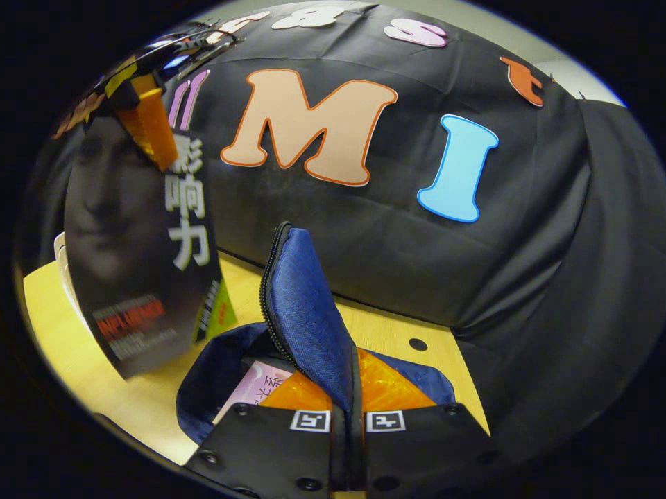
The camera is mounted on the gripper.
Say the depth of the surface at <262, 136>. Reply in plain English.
The camera is separated from the surface at <262, 136> by 47.2 cm.

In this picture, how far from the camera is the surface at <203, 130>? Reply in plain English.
The depth at the surface at <203, 130> is 47.5 cm.

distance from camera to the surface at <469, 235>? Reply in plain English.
Relative to the camera, the surface at <469, 235> sits at a depth of 49.2 cm.

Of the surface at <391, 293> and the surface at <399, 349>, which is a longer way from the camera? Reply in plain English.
In terms of distance to the camera, between the surface at <391, 293> and the surface at <399, 349> the larger belongs to the surface at <391, 293>.

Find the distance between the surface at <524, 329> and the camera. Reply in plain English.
The picture puts the surface at <524, 329> at a depth of 53.0 cm.

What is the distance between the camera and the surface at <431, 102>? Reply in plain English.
The distance from the camera to the surface at <431, 102> is 39.6 cm.

